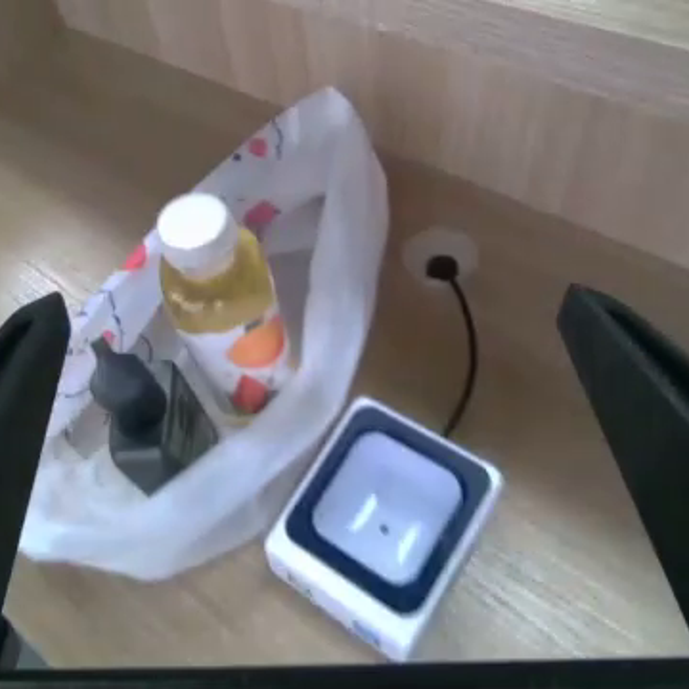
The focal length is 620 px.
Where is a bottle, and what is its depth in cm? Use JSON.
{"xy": [219, 295], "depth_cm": 33.5}
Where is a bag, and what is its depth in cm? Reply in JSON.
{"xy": [299, 182], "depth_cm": 48.7}
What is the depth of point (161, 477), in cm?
37.4
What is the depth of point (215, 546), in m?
0.40
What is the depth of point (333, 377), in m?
0.42
